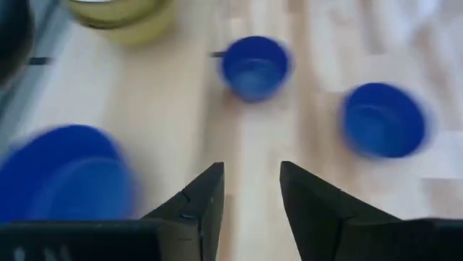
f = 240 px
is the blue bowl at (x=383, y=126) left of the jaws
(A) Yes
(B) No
B
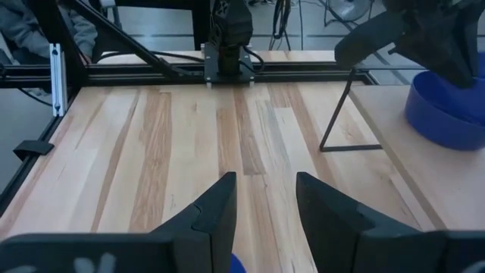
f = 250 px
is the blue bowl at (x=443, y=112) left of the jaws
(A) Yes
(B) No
B
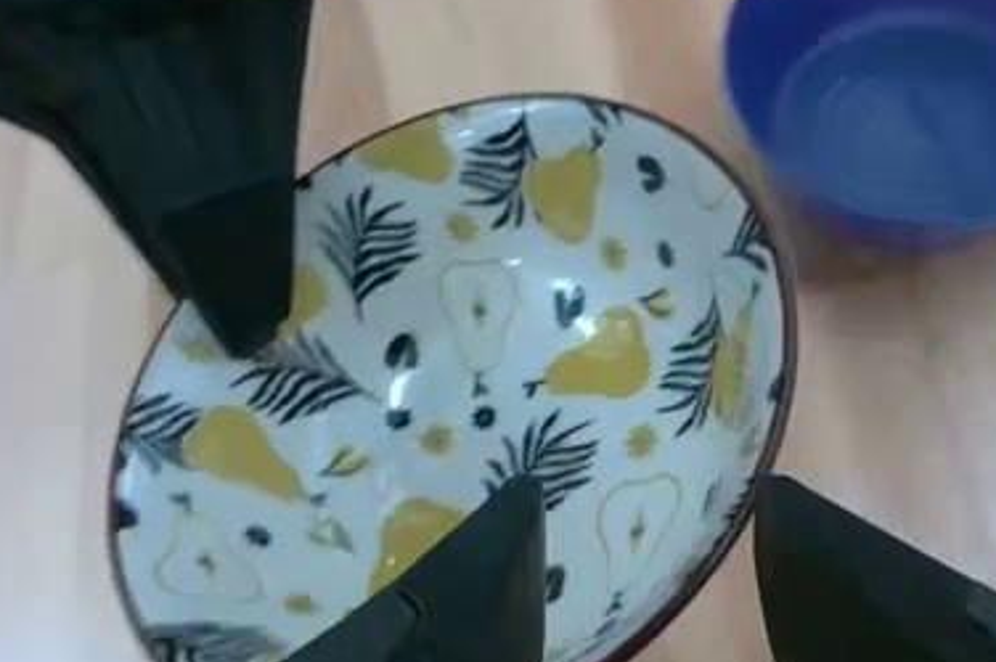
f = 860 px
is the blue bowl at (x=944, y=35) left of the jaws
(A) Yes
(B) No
B
